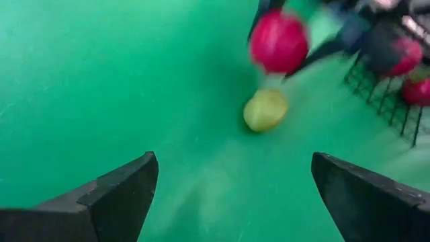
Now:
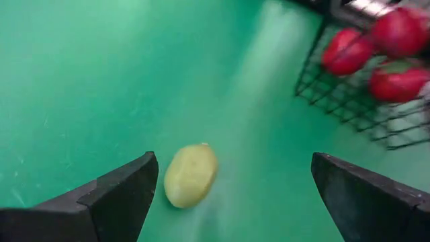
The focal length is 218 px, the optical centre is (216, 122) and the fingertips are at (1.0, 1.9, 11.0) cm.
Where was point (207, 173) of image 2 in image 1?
[280, 113]
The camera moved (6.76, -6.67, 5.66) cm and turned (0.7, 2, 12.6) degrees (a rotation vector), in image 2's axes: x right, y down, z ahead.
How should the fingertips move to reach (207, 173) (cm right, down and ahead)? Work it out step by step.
In image 1: (280, 113)
Lens distortion: small
Corrected for the turn = (280, 113) rotated by (-0.7, -2, -12.6) degrees = (269, 103)
Shift in y = 103 - 173 = -70 px
Pixels from centre = 103 - 122 = -19 px
Depth = (focal length * move down - pixels from centre * move ahead) / shift = (218 * (-6.67) - (-19) * 5.66) / (-70) = (-1454.06 - (-107.54)) / (-70) = -1346.52 / (-70) = 19.2 cm
Right of the camera = (x - centre x) * depth / focal length = (207 - 216) * 19.2 / 218 = -0.8 cm
Down from the camera = (y - centre y) * depth / focal length = (173 - 122) * 19.2 / 218 = 4.5 cm
Offset = (right, down, depth) - fingertips = (-0.8, 4.5, 19.2) - (1.0, 1.9, 11.0) = (-1.8, 2.6, 8.2) cm
If I closed now, would that point be between the fingertips? no
